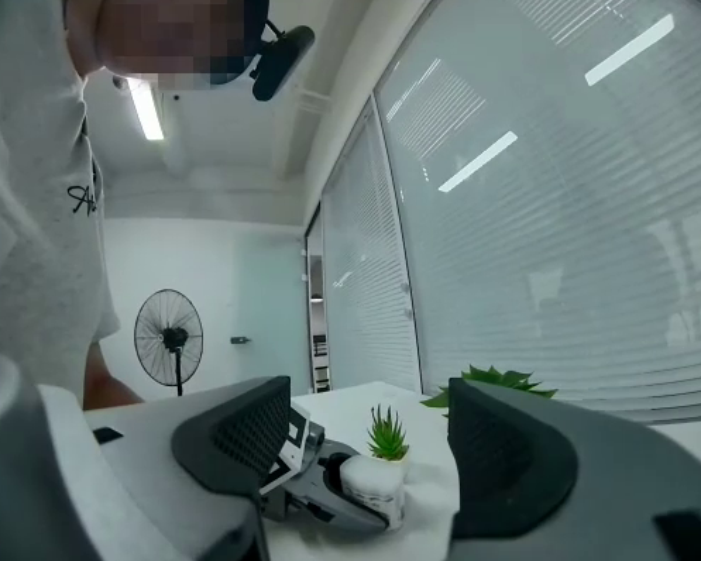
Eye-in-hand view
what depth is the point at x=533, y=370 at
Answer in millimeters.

350 millimeters

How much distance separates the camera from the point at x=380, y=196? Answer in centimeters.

97.4 centimeters

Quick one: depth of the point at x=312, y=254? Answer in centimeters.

279.2 centimeters

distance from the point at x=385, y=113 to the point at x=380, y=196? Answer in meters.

0.461 meters

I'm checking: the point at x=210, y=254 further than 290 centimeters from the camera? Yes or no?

No

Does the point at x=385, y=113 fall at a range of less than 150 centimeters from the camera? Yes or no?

Yes

